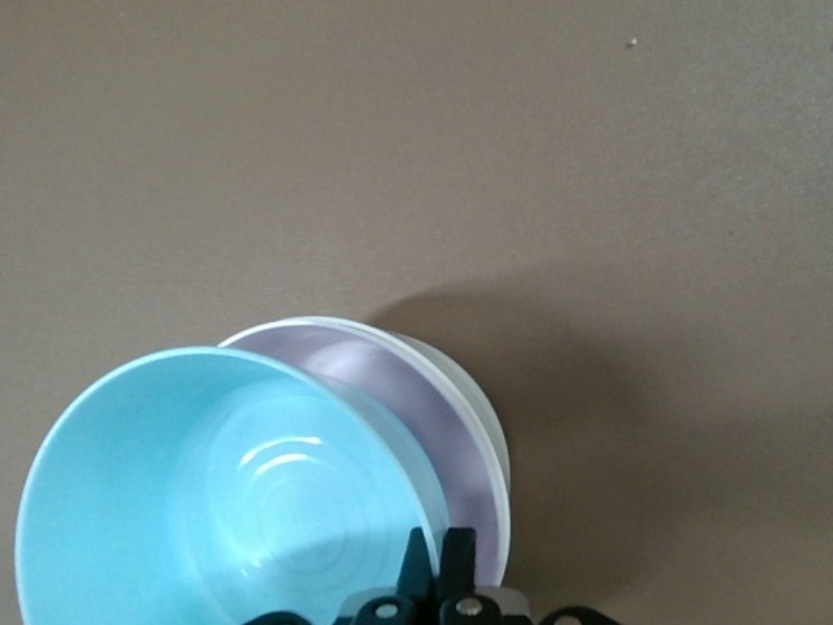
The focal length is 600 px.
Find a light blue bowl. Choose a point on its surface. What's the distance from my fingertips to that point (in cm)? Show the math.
Where the fingertips would meet: at (443, 562), depth: about 16.4 cm
Light blue bowl: at (211, 489), depth: about 17.9 cm
Forward = object depth - fingertip depth = 17.9 - 16.4 = 1.5 cm
Right of the fingertips: about -7.1 cm
Down from the fingertips: about -1.6 cm
Straight-line distance = sqrt(forward^2 + right^2 + down^2) = sqrt(1.5^2 + (-7.1)^2 + (-1.6)^2) = 7.4 cm
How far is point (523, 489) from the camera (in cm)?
21.4
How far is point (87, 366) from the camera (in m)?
0.26
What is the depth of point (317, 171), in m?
0.22
